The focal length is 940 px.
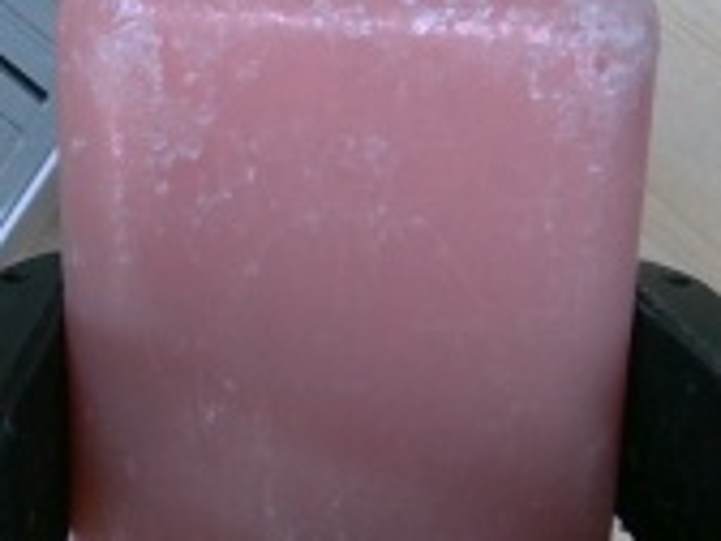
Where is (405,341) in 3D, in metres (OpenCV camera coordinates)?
(0.004, 0.006, 0.082)

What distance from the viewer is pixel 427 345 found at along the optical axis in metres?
0.082

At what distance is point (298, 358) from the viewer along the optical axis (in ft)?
0.268

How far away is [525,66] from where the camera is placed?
78 mm

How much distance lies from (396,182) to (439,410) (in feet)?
0.067

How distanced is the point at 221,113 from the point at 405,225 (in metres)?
0.018

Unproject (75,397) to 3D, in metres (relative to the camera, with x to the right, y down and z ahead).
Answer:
(-0.026, 0.012, 0.084)

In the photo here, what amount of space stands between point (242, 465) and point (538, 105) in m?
0.040

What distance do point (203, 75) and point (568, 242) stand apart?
0.111ft

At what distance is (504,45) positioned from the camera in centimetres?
7.7

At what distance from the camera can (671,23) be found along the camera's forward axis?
21.4cm

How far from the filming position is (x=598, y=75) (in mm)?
79

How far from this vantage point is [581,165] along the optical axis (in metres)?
0.080

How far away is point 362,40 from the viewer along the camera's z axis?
7.6 cm

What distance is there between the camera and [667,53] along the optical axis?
215 mm

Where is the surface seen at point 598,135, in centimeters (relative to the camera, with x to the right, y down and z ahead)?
(1.9, -1.1, 8.0)

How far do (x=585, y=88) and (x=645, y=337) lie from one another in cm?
2.5

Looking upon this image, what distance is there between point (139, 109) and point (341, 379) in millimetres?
29
